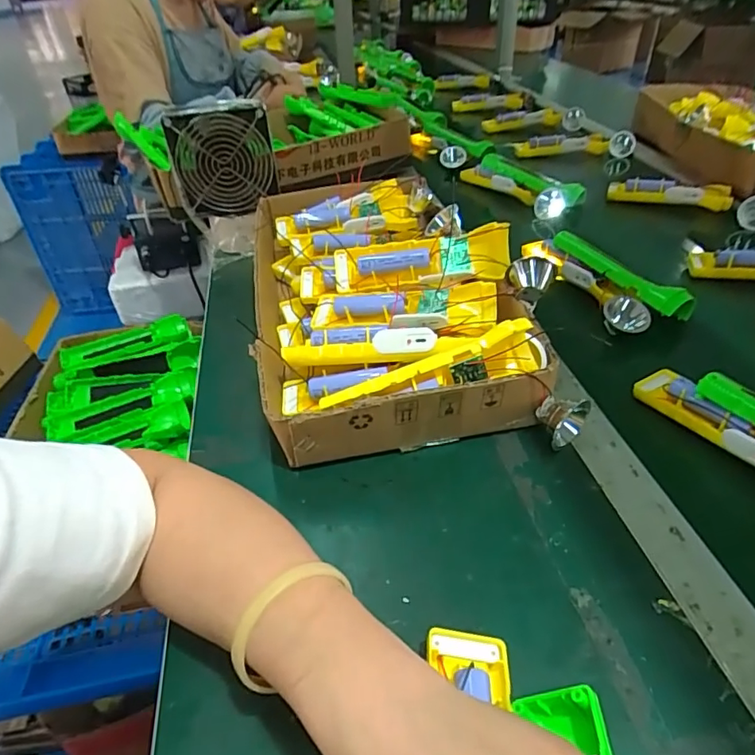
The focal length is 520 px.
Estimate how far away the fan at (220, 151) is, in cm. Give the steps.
Edges: (211, 104), (228, 216)
Real size: about 13.9 cm
Apparent size = sqrt((228 - 211)^2 + (216 - 104)^2) = 113 px
Depth = focal length * real size / apparent size = 520 * 13.9 / 113 = 64.0 cm
